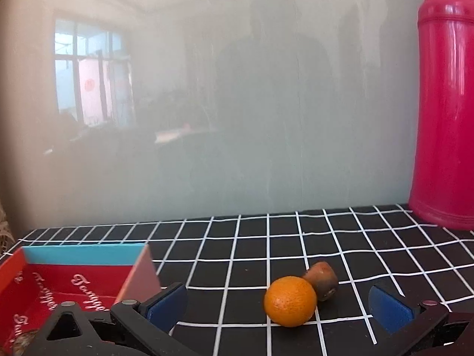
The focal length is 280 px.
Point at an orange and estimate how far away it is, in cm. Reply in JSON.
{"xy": [290, 300], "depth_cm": 18.8}
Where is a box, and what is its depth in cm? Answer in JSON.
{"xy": [95, 276], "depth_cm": 21.7}
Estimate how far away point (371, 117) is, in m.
0.38
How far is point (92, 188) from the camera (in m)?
0.40
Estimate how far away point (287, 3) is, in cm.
30.4
